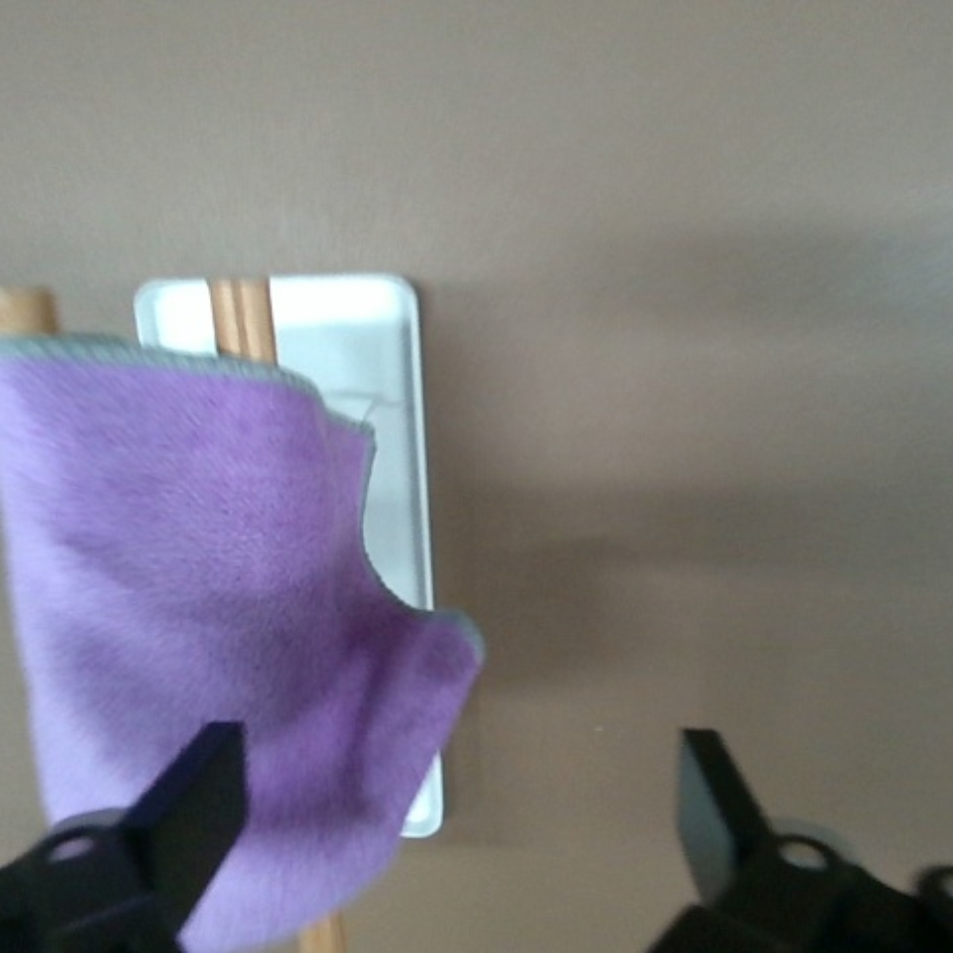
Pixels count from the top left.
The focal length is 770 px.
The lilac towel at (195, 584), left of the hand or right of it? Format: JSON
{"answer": "left"}
